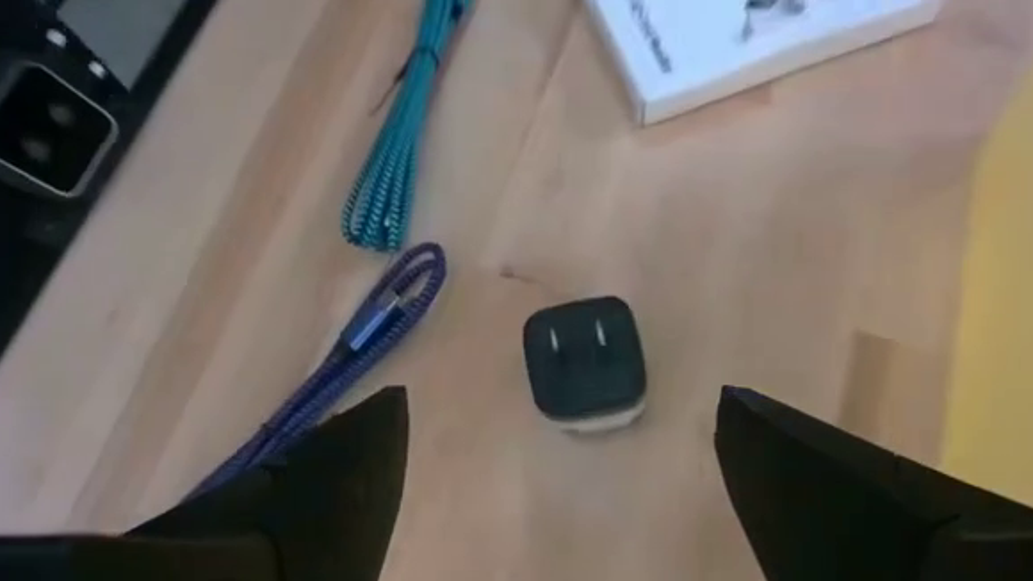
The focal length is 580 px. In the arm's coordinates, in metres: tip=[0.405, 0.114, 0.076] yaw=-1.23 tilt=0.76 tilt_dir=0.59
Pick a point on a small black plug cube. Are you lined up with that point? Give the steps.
Small black plug cube: at (586, 362)
Going straight down, the gripper lands at: (609, 471)
Gap right in the image ≈ -0.003 m
Gap up in the image ≈ 0.025 m
Image right, in the arm's axes = (cos(yaw), sin(yaw)) = (cos(-1.23), sin(-1.23)) = (0.334, -0.942)
Image up, in the arm's axes = (-sin(yaw), cos(yaw)) = (0.942, 0.334)
Move = gap right · image right + gap up · image up = -0.003 · (0.334, -0.942) + 0.025 · (0.942, 0.334) = (0.023, 0.011) m
Goal = tip + move = (0.405, 0.114) + (0.023, 0.011) = (0.428, 0.125) m
Distance to move = √(0.023² + 0.011²) = 0.025 m
Lined up (within 0.02 m)? 0.025 ≥ 0.02, so no
